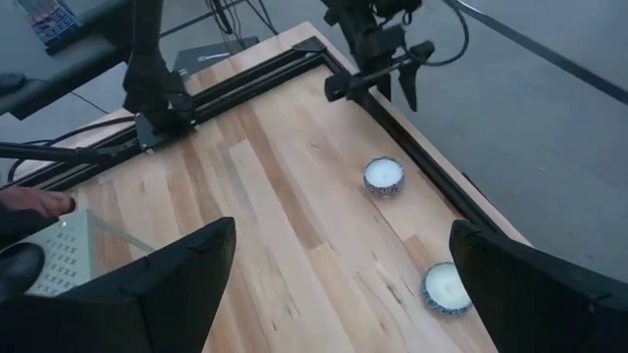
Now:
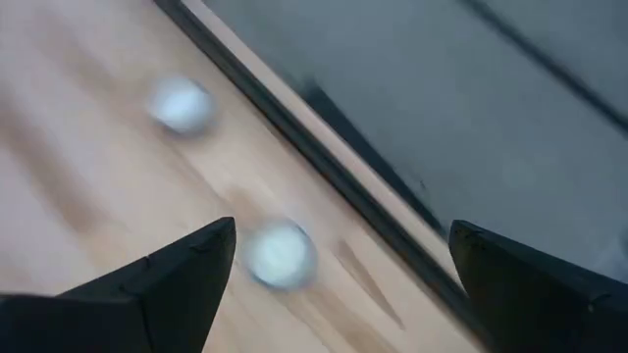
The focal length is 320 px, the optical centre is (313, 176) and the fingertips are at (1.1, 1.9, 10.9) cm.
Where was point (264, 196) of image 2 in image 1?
[436, 246]
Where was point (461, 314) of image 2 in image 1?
out of view
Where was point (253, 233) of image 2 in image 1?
[426, 272]
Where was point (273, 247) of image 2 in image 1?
[444, 283]
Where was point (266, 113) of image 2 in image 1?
[438, 184]
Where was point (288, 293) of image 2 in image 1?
[449, 322]
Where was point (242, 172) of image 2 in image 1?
[420, 226]
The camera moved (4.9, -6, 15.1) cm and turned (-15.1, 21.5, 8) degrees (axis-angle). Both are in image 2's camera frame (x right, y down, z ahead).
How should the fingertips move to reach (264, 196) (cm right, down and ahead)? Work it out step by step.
Same point in image 1: (436, 246)
Lens distortion: small
Without the rotation = (436, 246) rotated by (15.1, -21.5, -8) degrees = (311, 150)
Shift in x = 311 - 264 = 47 px
Pixels from centre = 311 - 313 = -2 px
Depth = (focal length × move right - pixels from centre × move ahead) / shift = (320 × 4.9 - (-2) × 15.1) / 47 = (1568 - (-30.2)) / 47 = 1598.2 / 47 = 34.0 cm
Right of the camera = (x - centre x) × depth / focal length = (264 - 313) × 34.0 / 320 = -5.2 cm
Down from the camera = (y - centre y) × depth / focal length = (196 - 176) × 34.0 / 320 = 2.1 cm
From the fingertips = (right, down, depth) - fingertips = (-5.2, 2.1, 34.0) - (1.1, 1.9, 10.9) = (-6.3, 0.2, 23.1) cm
Would closing now pinch that exact spot? no
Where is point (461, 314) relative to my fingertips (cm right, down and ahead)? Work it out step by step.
Same point in image 1: out of view, so can't triangulate
Depth ≈ 30.5 cm
Right of the camera ≈ 14.3 cm
Down from the camera ≈ 13.2 cm
From the fingertips = (right, down, depth) - fingertips = (14.3, 13.2, 30.5) - (1.1, 1.9, 10.9) = (13.2, 11.3, 19.6) cm
Would closing now pinch that exact spot? no
